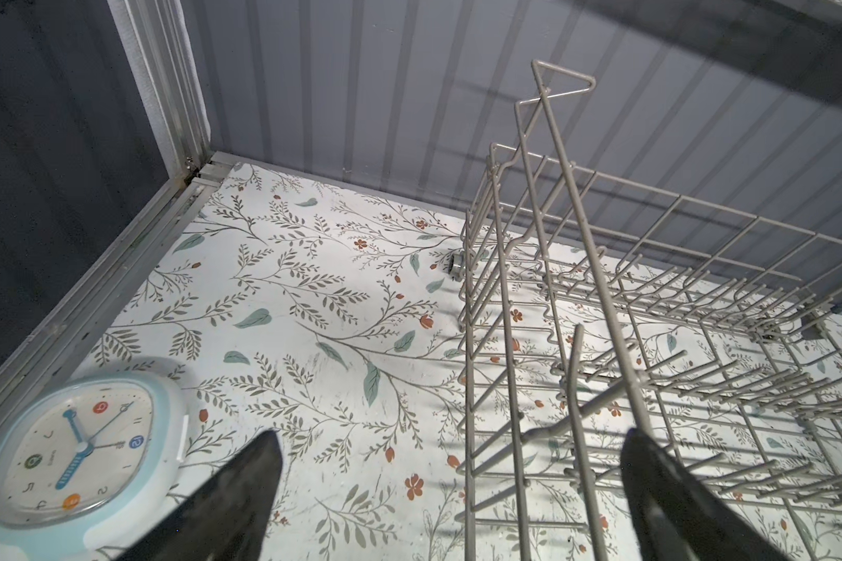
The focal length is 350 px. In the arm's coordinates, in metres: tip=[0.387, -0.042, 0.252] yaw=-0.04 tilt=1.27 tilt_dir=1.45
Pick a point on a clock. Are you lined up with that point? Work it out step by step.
Clock: at (74, 456)
Where the gripper would land if lowered straight down: below the picture
Gap right in the picture ≈ -0.199 m
Gap up in the picture ≈ 0.046 m
Picture right, in the arm's axes = (cos(yaw), sin(yaw)) = (cos(-0.04), sin(-0.04)) = (0.999, -0.040)
Picture up, in the arm's axes = (-sin(yaw), cos(yaw)) = (0.040, 0.999)
Move = gap right × picture right + gap up × picture up = -0.199 × (0.999, -0.040) + 0.046 × (0.040, 0.999) = (-0.197, 0.054) m
New position = tip + move = (0.387, -0.042) + (-0.197, 0.054) = (0.190, 0.012) m
Length of the move = √((-0.197)² + 0.054²) = 0.204 m
Lined up (within 0.02 m)? 0.204 ≥ 0.02, so no
